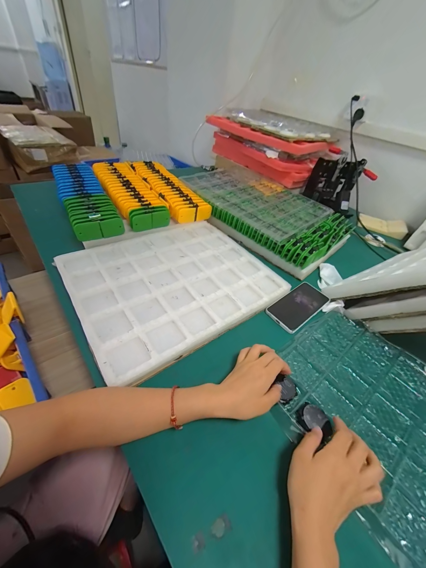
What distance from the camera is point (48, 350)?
1.561ft

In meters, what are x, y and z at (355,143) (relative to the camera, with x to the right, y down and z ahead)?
(0.602, -0.592, 0.940)

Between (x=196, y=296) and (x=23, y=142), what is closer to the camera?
(x=196, y=296)

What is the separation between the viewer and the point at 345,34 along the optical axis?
0.910 metres

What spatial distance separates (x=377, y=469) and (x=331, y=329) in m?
0.256

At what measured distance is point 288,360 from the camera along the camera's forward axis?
0.424 meters

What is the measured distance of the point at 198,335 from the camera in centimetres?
40.8

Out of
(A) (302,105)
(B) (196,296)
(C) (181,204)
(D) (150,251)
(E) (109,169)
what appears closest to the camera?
(B) (196,296)

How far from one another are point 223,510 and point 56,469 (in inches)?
12.81

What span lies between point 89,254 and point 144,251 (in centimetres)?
12.8

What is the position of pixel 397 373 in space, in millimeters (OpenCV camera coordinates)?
(356, 172, 430)

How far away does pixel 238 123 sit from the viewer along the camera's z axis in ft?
3.224

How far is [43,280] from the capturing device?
23.64 inches

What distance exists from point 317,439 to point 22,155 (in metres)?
1.785

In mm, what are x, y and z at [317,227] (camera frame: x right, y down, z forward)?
(320, -174, 682)

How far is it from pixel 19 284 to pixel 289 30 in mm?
1452

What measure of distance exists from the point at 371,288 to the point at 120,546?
0.900 meters

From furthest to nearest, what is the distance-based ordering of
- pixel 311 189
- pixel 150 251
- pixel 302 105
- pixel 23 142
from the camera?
pixel 23 142 > pixel 302 105 > pixel 311 189 > pixel 150 251

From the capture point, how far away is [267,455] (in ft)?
1.016

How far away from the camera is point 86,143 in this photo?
1.840 m

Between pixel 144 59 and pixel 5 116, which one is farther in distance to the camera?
pixel 144 59

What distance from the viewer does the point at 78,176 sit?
0.692 metres

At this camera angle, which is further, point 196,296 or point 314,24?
point 314,24
